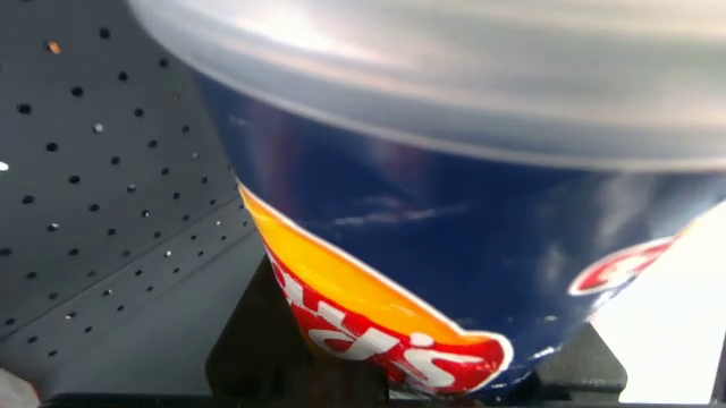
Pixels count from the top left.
* **depth offset point 64,205 relative to point 20,68:** 46 mm
* **spatial distance point 85,376 to point 20,68:** 220 mm
* **point 58,198 z distance from camera:** 216 mm
* **point 64,205 / point 25,68 distance:** 82 mm
* **lens-to-point 85,376 distance:** 272 mm
* **more distant of point 25,68 / point 137,205:** point 137,205
